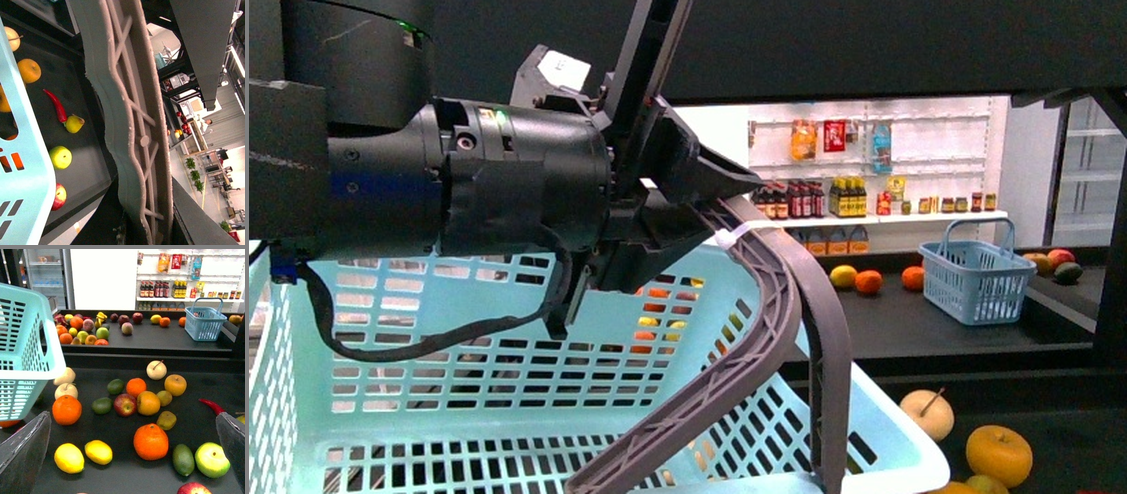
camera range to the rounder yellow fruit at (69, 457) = 50.8 cm.
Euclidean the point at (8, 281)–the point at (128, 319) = 82.4 cm.
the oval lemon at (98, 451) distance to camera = 53.8 cm.
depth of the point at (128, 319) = 148.4 cm.
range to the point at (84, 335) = 119.7 cm.
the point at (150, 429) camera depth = 54.6 cm.
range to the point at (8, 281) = 85.2 cm.
